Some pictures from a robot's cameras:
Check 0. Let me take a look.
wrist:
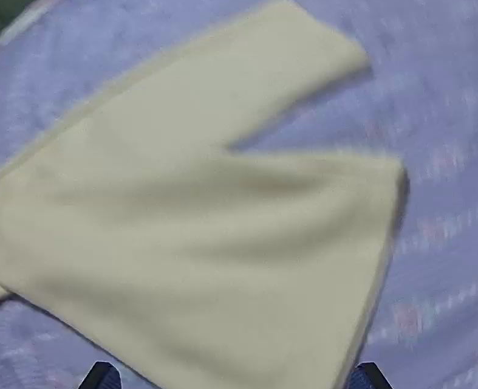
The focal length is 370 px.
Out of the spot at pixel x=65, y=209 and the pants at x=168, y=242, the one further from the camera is the spot at pixel x=65, y=209.
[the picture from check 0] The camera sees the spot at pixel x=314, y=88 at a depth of 35 centimetres.
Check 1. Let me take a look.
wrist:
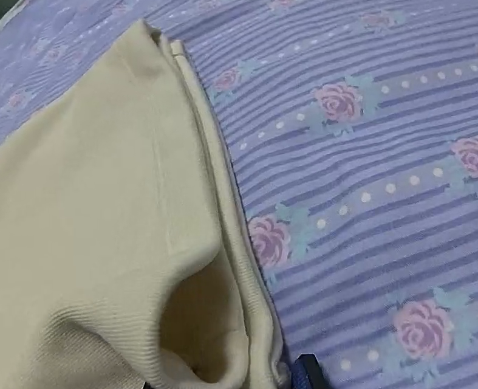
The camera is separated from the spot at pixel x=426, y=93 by 14 centimetres.
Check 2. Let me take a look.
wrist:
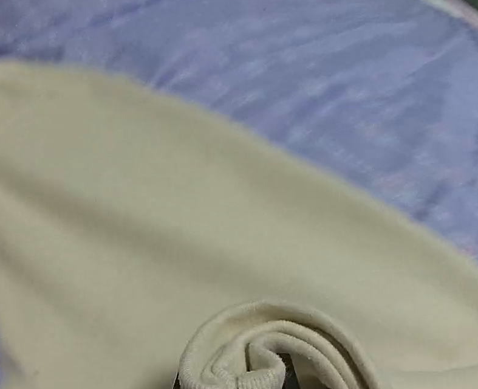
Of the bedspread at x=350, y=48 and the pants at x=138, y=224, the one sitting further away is the bedspread.
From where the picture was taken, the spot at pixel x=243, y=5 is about 56 centimetres away.
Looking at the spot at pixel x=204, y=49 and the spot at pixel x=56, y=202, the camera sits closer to the spot at pixel x=56, y=202.
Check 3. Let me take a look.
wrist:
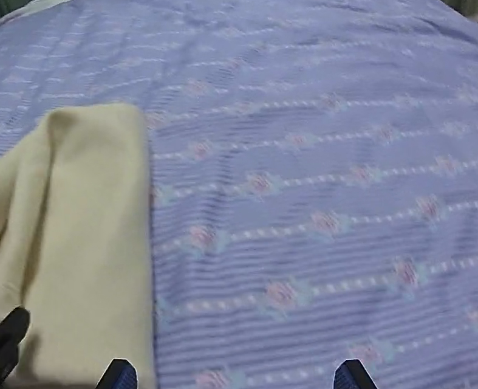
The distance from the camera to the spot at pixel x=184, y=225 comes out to 26 centimetres.
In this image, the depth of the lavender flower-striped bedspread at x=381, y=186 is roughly 28 centimetres.
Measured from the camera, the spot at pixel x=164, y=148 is 33 centimetres away.
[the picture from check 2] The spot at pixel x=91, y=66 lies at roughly 40 centimetres from the camera.
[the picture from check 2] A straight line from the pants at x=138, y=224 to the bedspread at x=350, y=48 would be 39 centimetres long.
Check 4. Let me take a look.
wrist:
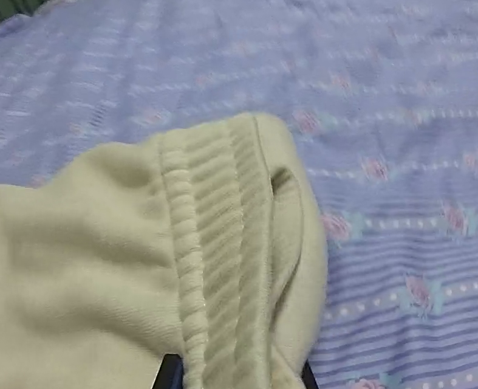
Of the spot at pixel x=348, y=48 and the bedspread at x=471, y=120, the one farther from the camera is the spot at pixel x=348, y=48.
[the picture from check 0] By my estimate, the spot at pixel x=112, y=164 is 39 centimetres from the camera.
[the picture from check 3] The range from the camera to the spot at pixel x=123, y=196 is 25 centimetres.
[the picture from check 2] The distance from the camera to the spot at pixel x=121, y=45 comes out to 43 centimetres.
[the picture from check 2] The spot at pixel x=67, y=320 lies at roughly 19 centimetres from the camera.
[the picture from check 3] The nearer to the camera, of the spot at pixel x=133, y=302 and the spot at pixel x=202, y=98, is the spot at pixel x=133, y=302.
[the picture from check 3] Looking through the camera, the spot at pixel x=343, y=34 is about 51 centimetres away.
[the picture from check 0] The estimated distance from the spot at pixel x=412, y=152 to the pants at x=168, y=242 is 21 centimetres.
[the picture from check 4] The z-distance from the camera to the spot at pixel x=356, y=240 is 21 centimetres.
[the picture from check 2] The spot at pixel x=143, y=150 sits 29 centimetres from the camera.
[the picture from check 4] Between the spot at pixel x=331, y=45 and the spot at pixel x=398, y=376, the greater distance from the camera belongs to the spot at pixel x=331, y=45.
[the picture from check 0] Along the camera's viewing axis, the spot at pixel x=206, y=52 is 45 centimetres out.
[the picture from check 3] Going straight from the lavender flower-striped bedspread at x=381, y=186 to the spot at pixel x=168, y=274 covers 17 centimetres.
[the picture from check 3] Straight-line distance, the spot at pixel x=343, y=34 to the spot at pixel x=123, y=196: 43 centimetres.
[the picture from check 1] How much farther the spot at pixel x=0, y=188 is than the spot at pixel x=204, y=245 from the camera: 11 centimetres.
